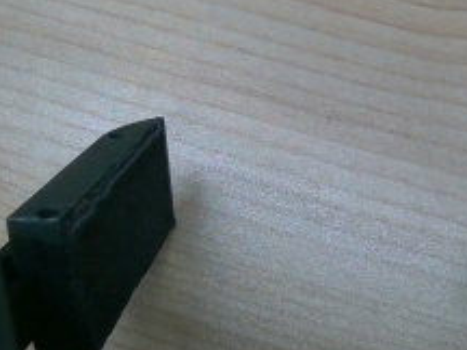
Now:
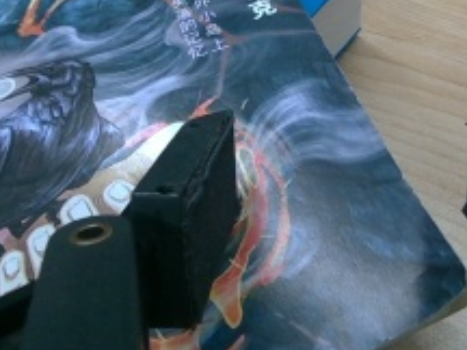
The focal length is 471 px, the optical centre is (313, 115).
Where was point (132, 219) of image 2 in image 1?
on the gripper
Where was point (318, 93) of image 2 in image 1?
out of view
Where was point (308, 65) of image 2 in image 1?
out of view
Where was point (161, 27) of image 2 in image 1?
out of view
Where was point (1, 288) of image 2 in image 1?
out of view
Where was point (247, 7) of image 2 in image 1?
out of view
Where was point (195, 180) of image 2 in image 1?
on the gripper
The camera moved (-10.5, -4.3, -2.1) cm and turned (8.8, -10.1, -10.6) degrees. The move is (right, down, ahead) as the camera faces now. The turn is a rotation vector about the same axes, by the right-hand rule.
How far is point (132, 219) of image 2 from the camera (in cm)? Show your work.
In image 1: it moves with the camera, so can't triangulate
Depth ~ 6.5 cm
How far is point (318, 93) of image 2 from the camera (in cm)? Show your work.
In image 1: out of view, so can't triangulate
Depth ~ 12.2 cm
